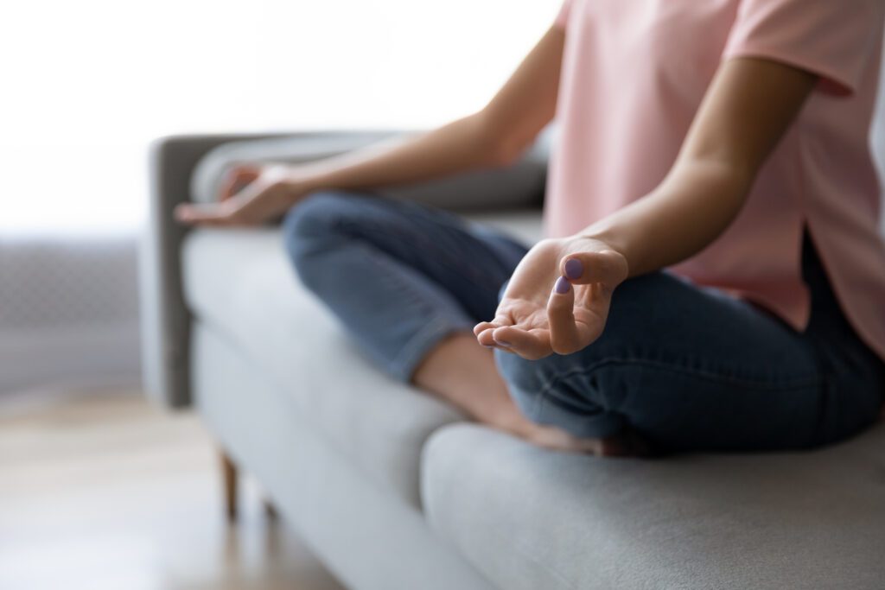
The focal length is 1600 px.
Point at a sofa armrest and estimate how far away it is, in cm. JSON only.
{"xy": [172, 233], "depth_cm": 299.2}
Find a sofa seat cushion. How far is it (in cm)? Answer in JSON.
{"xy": [312, 348], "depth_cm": 220.7}
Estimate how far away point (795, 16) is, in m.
1.713
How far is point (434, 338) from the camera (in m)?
1.995
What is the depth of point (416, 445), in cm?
189.3
